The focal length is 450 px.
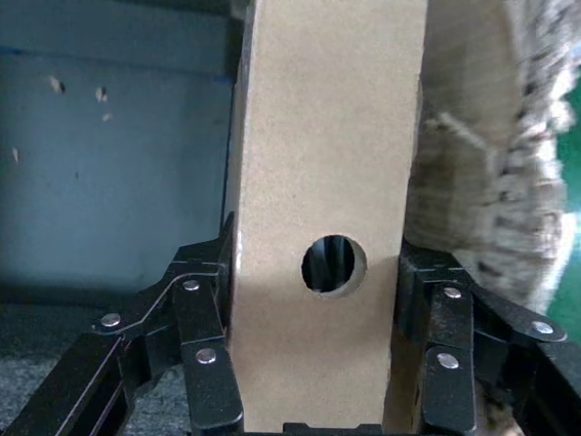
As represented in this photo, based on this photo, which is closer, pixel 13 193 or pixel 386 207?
pixel 386 207

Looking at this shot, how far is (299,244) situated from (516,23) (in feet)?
0.31

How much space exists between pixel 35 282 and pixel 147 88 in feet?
0.54

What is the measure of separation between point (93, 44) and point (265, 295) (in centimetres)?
25.2

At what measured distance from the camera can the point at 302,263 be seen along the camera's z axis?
138 millimetres

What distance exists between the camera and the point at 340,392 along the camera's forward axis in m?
0.14

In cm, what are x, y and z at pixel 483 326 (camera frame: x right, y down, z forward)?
(4.7, 2.7, 11.0)

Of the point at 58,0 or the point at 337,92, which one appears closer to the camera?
the point at 337,92

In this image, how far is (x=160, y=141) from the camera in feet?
1.06

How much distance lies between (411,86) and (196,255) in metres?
0.08

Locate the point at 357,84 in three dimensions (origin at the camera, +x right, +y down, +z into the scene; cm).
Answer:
(1.9, -3.9, 13.0)

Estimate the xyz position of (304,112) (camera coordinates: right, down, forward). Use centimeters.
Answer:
(0.4, -3.0, 12.9)

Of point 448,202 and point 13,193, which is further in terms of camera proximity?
point 13,193

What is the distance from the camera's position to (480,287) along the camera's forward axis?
11.9cm

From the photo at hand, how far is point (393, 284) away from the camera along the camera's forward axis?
135mm

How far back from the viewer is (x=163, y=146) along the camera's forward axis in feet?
1.06

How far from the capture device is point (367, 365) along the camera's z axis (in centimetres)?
13.6

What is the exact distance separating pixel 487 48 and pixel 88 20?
0.26 meters

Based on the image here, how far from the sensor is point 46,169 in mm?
314

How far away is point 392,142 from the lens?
0.435 ft

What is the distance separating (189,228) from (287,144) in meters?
0.22
